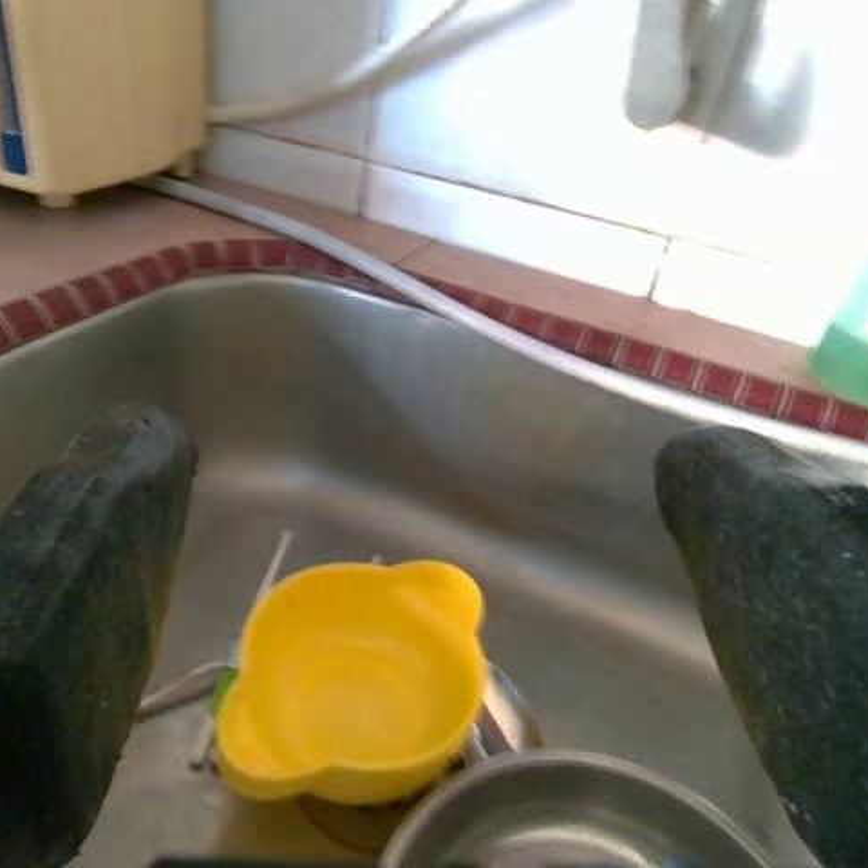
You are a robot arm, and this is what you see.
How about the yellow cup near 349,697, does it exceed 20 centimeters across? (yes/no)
no
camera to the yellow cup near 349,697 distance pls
30.7 centimeters
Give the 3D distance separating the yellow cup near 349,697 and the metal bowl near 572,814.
10.2 centimeters
